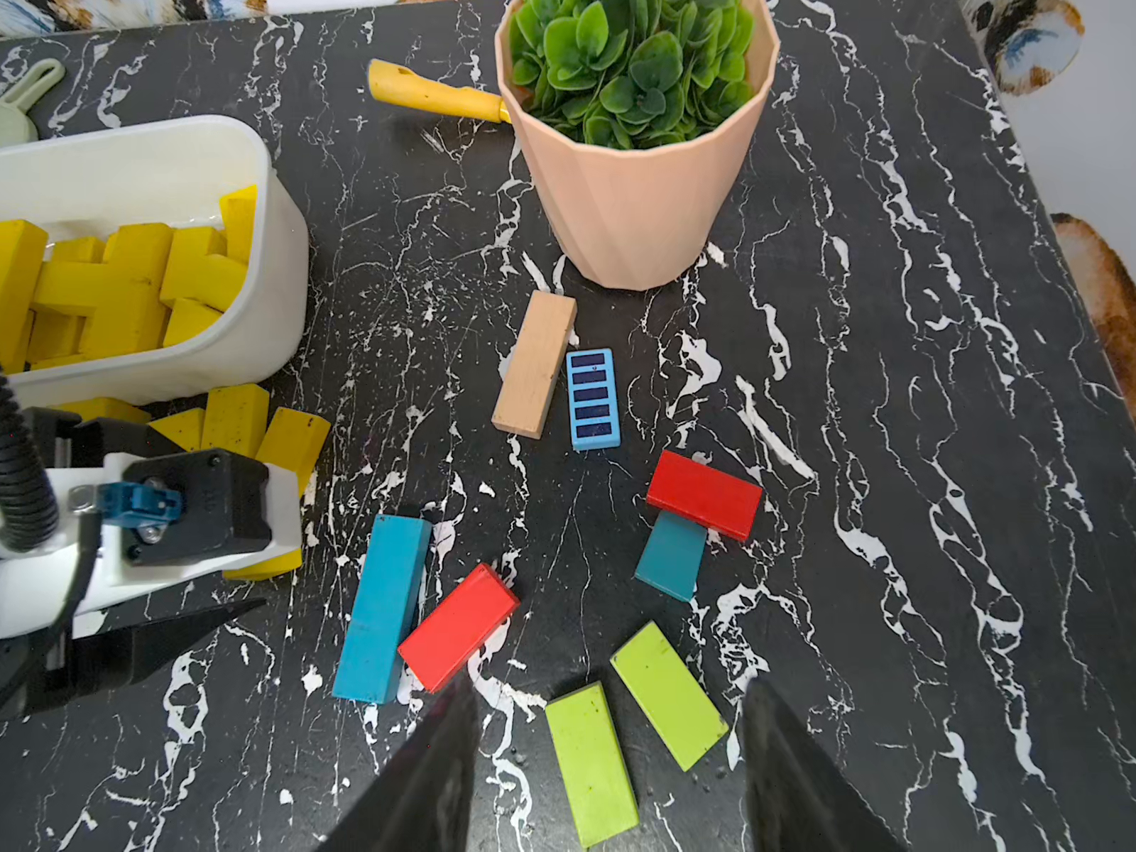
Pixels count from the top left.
Prompt: Would lifting the white plastic tub @ 84,184 straight up in the picture leave it on the left side of the image?
Response: yes

Prompt: Suppose you trimmed away the right half of the picture. Would most of the small blue block @ 397,552 remain?
Response: yes

Prompt: After mirroring the image top-to-bottom, is the small blue block @ 397,552 on the left or right side?
Response: left

Prompt: Between the white plastic tub @ 84,184 and the image centre, which has the smaller pixel x-coordinate, the object or the centre?
Response: the object

